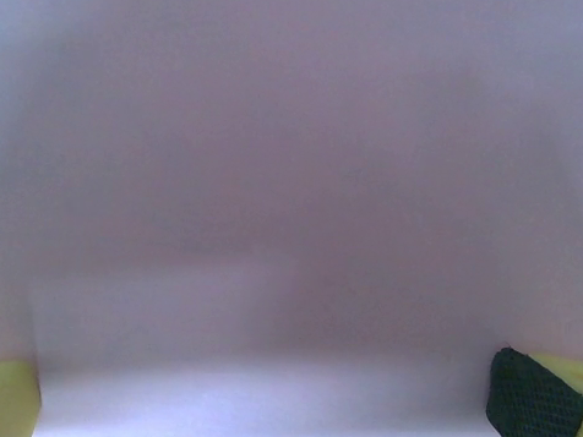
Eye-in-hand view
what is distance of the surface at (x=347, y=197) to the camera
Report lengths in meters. 0.088 meters
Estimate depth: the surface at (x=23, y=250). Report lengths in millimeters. 88 millimeters
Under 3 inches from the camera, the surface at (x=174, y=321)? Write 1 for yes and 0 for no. 0
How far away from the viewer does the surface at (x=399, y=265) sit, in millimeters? 91 millimeters
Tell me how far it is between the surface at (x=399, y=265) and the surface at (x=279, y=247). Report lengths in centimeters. 2.3 centimeters
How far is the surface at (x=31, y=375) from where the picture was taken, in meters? 0.091 meters
